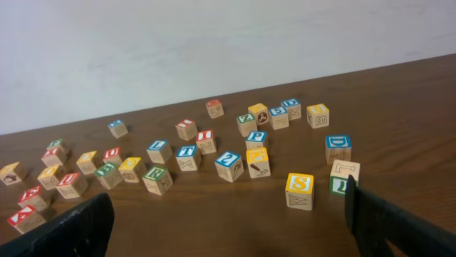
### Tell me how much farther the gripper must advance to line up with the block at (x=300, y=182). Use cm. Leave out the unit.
15.4

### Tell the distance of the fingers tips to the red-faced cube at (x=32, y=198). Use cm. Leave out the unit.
41.6

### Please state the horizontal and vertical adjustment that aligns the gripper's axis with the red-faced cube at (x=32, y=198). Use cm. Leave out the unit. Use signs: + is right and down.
-30.9, 18.3

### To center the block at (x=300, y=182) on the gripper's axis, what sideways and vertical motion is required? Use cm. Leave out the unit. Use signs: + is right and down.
8.8, 10.4

